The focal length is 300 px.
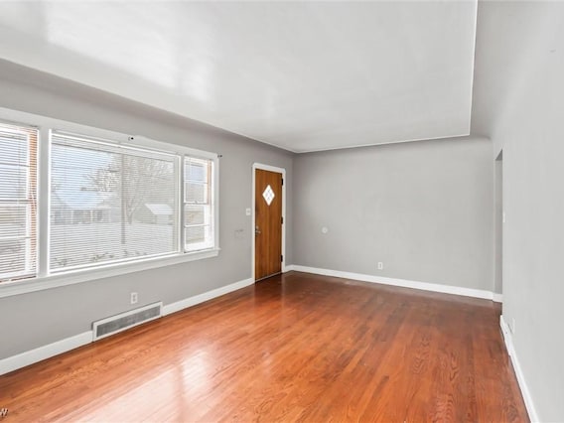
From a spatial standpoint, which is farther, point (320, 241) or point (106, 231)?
point (320, 241)

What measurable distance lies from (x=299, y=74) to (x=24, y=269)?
2.85 m

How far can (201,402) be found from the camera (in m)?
2.08

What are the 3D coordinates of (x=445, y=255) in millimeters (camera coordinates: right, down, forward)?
(2601, 706, 4912)

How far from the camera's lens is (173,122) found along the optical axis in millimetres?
3670

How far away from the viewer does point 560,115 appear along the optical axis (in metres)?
1.45

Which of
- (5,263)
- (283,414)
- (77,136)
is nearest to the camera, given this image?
(283,414)

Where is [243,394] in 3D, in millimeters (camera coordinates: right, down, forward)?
(-282, 1333, 2176)

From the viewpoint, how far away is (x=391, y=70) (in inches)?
92.3

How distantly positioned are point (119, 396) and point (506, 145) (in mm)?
4046

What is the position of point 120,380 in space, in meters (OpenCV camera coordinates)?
(-1.27, 1.33, 2.31)

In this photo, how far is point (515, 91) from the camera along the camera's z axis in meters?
2.45

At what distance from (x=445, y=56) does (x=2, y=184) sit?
3.52m

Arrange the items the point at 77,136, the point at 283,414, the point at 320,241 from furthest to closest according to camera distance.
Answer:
the point at 320,241 > the point at 77,136 > the point at 283,414

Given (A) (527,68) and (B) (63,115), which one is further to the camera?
(B) (63,115)

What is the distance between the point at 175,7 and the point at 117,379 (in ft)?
8.62

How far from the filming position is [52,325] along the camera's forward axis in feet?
8.69

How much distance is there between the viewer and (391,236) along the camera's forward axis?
534 centimetres

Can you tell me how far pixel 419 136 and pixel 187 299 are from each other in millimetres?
4098

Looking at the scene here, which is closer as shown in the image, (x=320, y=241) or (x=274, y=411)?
(x=274, y=411)

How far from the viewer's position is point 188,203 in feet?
13.3

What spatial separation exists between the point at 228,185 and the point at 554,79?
3.86 m

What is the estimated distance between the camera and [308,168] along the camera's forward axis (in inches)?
243
